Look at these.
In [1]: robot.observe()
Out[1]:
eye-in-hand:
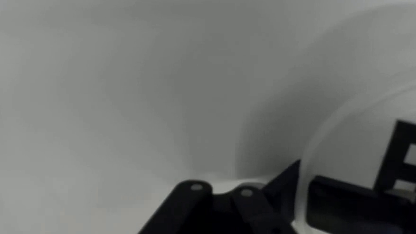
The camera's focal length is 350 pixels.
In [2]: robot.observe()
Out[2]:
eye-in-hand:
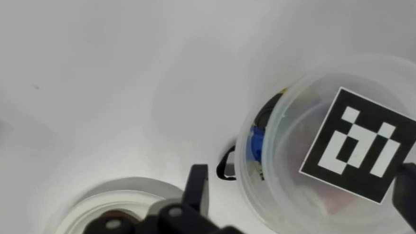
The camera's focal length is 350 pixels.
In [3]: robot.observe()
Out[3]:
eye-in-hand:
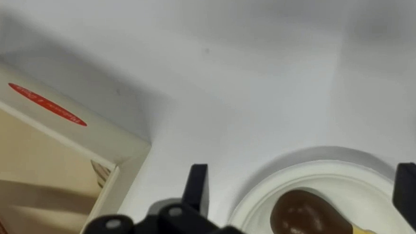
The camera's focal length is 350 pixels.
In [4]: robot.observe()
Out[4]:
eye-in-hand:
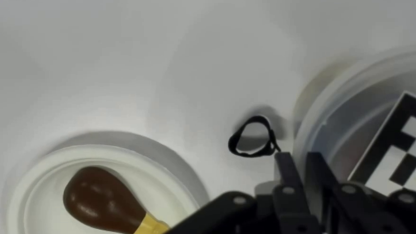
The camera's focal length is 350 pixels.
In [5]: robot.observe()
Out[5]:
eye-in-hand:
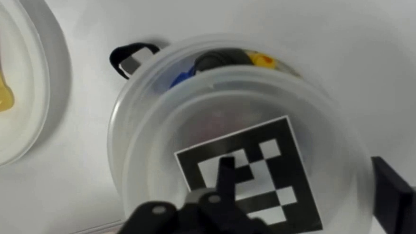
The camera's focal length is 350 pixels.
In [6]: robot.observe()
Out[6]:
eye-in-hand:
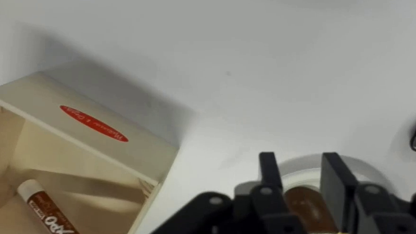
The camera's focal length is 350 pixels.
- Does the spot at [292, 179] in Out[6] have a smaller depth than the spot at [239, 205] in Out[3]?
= No
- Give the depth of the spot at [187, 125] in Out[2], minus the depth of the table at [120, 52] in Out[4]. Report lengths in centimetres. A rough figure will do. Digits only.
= 6
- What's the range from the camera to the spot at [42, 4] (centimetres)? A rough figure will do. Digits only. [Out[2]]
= 28
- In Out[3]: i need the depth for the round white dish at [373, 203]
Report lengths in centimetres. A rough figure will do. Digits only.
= 25
